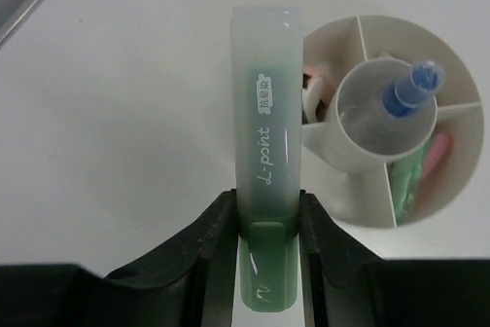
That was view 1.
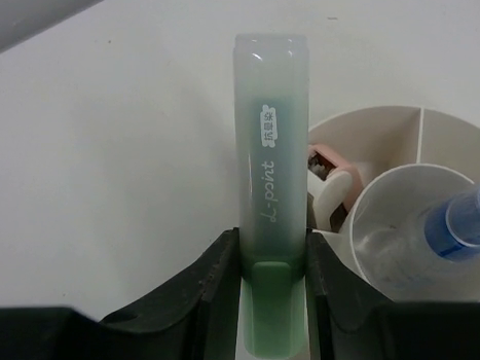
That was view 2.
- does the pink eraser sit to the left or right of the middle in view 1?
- Right
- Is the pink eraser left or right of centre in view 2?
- Right
